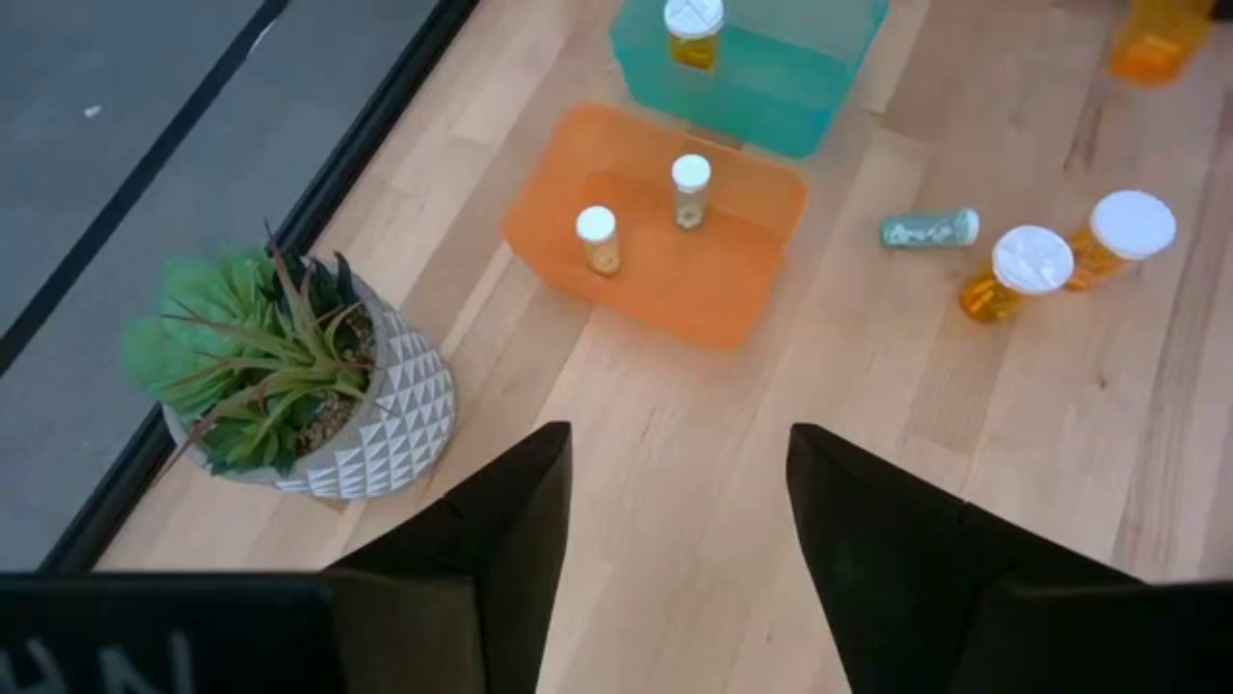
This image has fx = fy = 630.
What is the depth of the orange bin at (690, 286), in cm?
46.7
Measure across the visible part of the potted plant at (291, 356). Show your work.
Real size ≈ 12.1 cm
Edges: (270, 484), (308, 262)
Size in pixels = √((308 - 270)² + (484 - 262)²) = 225 px
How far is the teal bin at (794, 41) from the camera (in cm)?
51.2
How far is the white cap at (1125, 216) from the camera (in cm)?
37.8
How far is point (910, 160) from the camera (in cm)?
49.6
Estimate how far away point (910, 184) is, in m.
0.489
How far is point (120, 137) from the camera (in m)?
1.675
